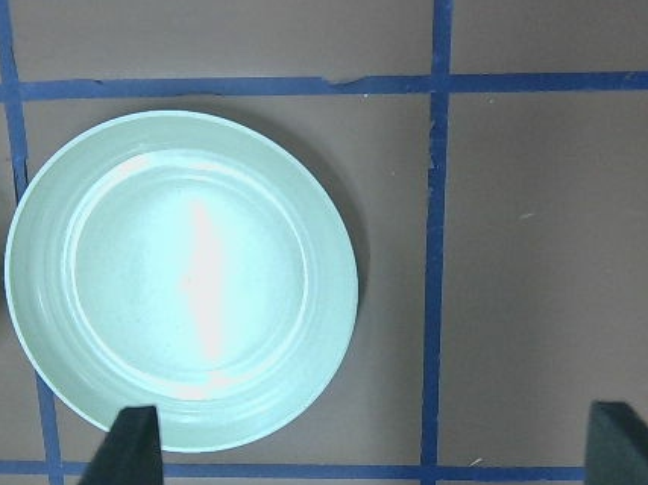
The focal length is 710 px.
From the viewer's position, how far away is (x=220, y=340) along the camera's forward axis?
0.424 m

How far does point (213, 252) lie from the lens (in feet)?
1.351

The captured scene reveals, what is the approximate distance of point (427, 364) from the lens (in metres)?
0.429

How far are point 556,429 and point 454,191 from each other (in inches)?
6.41

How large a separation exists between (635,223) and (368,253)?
0.151 m

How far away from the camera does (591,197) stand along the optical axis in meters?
0.399

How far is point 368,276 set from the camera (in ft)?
1.367

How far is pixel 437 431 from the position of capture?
0.439m

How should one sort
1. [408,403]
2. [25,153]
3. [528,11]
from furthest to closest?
[408,403]
[25,153]
[528,11]

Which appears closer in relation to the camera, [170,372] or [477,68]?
[477,68]

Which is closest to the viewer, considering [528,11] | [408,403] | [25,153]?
[528,11]

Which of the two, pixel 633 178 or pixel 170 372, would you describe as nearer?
pixel 633 178

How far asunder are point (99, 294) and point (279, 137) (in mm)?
142

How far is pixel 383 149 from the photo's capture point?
39.8 cm

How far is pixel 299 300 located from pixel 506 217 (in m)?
0.127

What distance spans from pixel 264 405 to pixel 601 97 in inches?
10.16

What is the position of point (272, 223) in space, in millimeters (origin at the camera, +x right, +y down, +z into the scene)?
(-29, -11, 404)

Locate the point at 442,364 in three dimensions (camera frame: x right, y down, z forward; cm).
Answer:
(7.1, 7.4, 42.8)

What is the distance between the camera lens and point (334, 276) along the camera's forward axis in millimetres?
400

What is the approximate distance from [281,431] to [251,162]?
0.171 metres

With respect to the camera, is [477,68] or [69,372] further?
[69,372]

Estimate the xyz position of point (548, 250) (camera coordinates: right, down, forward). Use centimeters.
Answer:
(12.9, 0.5, 40.8)

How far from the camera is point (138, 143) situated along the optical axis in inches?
15.27
